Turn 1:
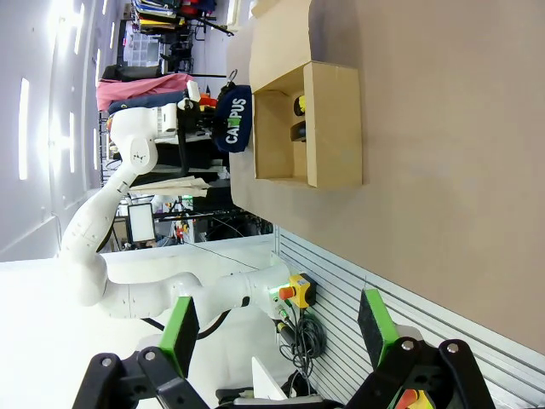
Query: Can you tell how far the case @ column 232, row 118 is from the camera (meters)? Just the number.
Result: 0.822
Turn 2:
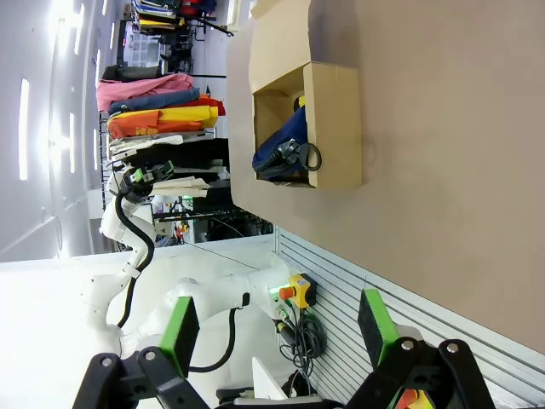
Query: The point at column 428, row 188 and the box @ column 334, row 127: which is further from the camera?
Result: box @ column 334, row 127
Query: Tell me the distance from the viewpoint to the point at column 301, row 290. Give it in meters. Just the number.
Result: 0.870
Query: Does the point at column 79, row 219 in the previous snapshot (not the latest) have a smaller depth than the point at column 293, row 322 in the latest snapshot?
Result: yes
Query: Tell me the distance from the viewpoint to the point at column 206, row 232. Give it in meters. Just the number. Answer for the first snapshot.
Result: 3.301
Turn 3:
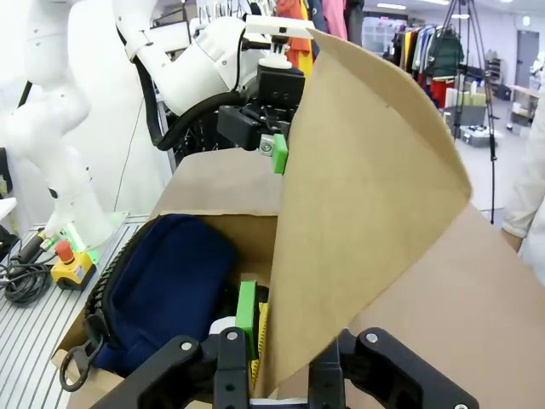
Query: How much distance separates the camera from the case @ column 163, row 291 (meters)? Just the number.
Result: 0.282
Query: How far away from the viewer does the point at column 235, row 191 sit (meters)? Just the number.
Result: 0.596
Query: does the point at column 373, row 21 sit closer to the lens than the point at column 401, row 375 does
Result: no
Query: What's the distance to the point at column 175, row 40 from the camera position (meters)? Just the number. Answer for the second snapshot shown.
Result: 6.436
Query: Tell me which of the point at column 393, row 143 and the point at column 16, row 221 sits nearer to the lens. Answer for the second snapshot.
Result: point at column 393, row 143
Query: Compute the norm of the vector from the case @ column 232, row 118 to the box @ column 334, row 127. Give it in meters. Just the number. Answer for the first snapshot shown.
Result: 0.470
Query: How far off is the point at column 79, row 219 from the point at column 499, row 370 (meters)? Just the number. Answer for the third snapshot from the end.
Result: 0.972
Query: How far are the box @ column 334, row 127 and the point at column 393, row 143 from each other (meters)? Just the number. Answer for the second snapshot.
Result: 0.088
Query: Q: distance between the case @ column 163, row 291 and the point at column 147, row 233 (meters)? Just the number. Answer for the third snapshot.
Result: 0.060
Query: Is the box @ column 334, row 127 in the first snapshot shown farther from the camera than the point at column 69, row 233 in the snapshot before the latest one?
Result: no
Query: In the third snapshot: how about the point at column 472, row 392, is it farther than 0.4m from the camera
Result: no
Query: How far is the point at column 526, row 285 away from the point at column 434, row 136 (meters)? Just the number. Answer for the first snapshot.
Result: 0.198
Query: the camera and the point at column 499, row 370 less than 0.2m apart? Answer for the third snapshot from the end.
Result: no
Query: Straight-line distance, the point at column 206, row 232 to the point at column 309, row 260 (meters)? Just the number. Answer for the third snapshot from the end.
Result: 2.538
